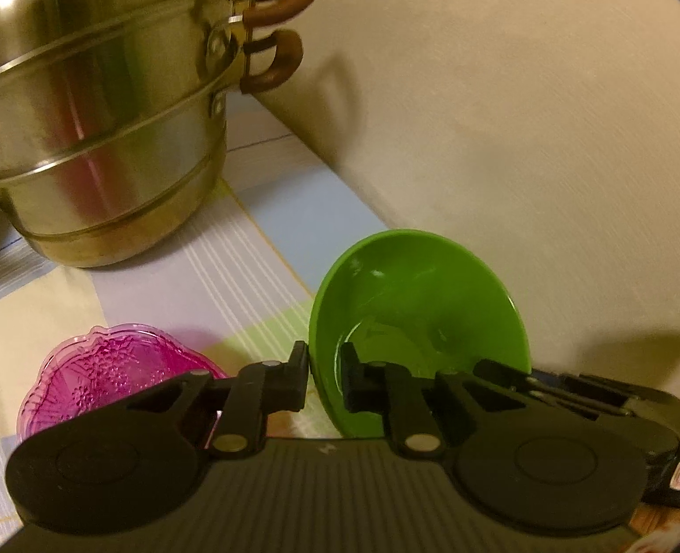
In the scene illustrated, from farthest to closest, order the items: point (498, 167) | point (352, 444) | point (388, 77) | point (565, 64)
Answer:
point (388, 77) > point (498, 167) > point (565, 64) > point (352, 444)

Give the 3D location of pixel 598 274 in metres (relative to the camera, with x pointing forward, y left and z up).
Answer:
(0.200, -0.205, 0.000)

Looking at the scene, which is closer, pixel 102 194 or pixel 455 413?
pixel 455 413

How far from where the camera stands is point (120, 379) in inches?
7.18

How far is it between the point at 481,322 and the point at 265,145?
32.0 cm

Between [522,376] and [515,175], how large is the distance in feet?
0.525

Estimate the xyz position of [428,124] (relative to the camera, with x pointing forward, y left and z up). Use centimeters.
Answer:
(27.3, -8.3, 13.9)

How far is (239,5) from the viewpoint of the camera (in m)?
0.159

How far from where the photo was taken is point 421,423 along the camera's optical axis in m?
0.069

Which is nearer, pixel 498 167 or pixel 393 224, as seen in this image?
pixel 498 167

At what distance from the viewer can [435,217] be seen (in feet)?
1.052

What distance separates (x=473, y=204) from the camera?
0.276 m

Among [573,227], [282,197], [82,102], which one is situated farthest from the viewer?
[282,197]

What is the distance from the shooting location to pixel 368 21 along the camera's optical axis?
9.98 inches

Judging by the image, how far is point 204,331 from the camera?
24.6 cm

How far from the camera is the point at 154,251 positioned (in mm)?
273

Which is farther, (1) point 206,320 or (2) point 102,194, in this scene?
(1) point 206,320

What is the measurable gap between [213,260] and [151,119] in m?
0.142

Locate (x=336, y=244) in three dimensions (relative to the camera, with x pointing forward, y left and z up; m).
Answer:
(0.319, 0.004, 0.031)

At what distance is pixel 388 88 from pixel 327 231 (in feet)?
0.521

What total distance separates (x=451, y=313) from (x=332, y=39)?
0.312m

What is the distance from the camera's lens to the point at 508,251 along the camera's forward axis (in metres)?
0.267

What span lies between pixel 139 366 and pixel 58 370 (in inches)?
2.58
